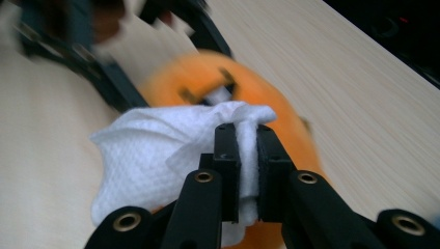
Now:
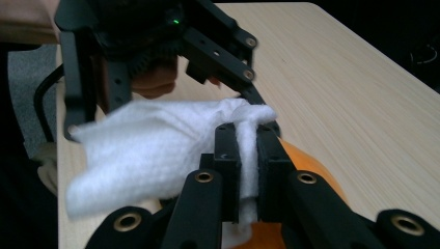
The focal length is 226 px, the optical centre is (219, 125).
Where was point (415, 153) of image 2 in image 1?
[379, 116]
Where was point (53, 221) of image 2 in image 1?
out of view
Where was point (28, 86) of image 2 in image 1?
out of view
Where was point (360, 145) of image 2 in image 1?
[327, 111]
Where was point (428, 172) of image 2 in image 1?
[389, 134]
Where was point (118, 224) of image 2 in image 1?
on the gripper
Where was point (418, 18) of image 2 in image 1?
out of view
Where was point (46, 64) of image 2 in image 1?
out of view
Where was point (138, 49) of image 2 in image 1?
out of view
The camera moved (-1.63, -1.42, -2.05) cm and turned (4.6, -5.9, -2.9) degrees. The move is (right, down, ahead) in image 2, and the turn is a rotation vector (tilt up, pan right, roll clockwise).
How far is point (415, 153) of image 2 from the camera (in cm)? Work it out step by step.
Same point in image 1: (379, 116)
Lens distortion: small
Corrected for the turn = (379, 116) rotated by (-4.6, 5.9, 2.9) degrees = (417, 144)
Shift in y = 144 − 153 = -9 px, too small to triangulate
Depth by eye ≈ 30.4 cm
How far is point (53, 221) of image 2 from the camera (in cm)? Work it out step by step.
Same point in image 1: out of view, so can't triangulate
Depth by eye ≈ 26.0 cm
